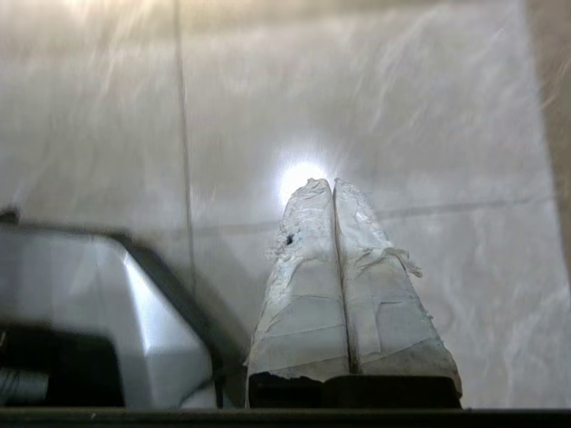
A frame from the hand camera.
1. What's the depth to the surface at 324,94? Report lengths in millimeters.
Looks like 619 millimeters.
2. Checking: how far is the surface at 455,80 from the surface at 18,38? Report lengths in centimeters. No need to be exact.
Roughly 75 centimeters.
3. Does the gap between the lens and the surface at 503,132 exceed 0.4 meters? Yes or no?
yes
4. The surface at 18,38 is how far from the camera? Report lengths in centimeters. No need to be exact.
It's about 67 centimeters away.
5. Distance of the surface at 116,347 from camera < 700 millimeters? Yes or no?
yes
